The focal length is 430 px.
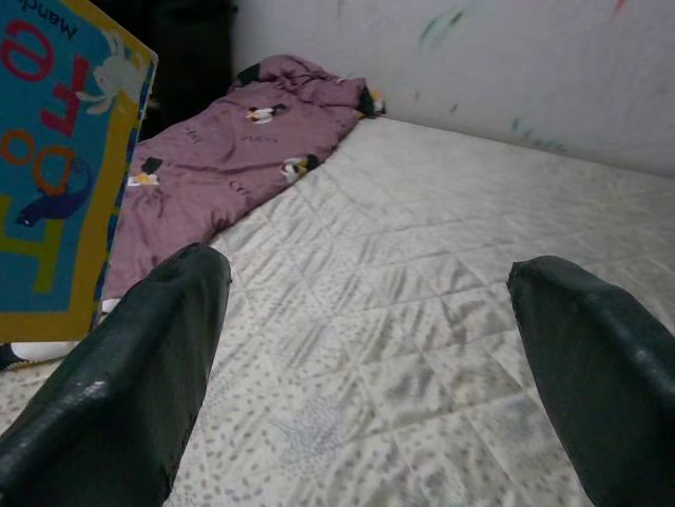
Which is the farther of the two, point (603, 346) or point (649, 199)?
point (649, 199)

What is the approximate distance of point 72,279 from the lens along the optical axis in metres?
0.236

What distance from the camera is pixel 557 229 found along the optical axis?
0.859 m

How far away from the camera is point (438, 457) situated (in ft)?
1.460

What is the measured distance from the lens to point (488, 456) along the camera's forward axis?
45.1cm

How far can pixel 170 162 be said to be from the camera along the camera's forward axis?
0.927 m

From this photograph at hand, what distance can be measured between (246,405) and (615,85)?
3.844 feet

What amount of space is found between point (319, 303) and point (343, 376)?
13.3 cm

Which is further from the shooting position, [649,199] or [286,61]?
[286,61]

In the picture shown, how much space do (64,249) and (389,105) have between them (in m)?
1.240

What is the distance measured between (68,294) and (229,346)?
1.090 ft

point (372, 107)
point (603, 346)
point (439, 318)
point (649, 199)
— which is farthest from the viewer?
point (372, 107)

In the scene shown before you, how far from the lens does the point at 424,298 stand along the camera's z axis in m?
0.655

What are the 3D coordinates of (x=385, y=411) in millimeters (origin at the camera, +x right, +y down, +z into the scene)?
(55, 185, 488)

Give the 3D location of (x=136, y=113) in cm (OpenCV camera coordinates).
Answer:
(-12.3, -8.3, 26.5)

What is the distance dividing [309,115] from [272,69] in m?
0.287

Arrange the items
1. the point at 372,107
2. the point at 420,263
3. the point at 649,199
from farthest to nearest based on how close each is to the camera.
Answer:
the point at 372,107, the point at 649,199, the point at 420,263

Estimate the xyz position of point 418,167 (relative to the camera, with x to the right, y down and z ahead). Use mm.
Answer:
(199, -198, 1054)

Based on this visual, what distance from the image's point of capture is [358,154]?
108.9cm

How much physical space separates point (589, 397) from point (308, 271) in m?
0.620

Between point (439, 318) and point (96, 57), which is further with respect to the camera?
point (439, 318)

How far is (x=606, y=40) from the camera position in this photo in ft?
3.456

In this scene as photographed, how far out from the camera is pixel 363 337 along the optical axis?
1.894 ft
